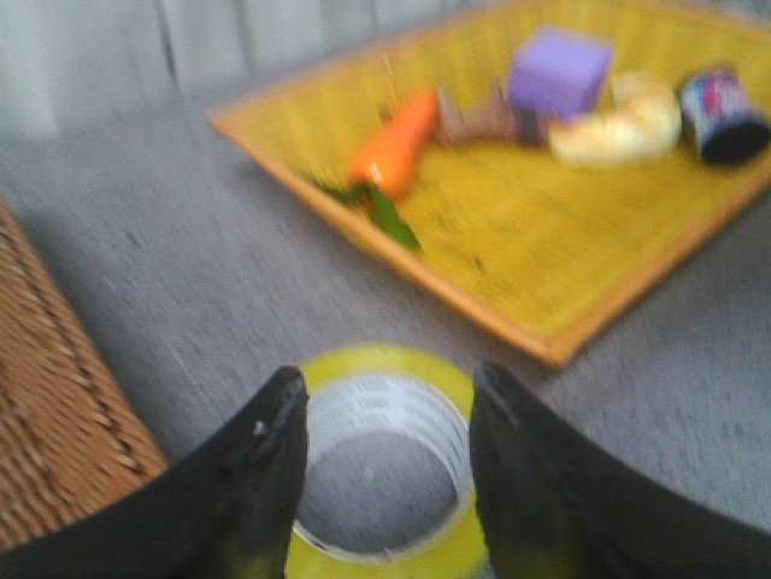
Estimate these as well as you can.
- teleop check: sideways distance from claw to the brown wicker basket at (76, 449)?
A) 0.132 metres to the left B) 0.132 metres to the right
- A) 0.132 metres to the left
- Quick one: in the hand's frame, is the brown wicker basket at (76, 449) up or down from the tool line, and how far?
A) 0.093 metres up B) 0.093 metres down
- B) 0.093 metres down
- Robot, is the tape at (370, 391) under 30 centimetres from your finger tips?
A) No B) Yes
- B) Yes
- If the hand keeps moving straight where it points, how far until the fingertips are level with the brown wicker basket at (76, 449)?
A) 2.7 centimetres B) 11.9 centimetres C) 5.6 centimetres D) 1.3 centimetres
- B) 11.9 centimetres
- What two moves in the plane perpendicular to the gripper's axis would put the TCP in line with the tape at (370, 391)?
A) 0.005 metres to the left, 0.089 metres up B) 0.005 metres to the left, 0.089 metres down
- B) 0.005 metres to the left, 0.089 metres down
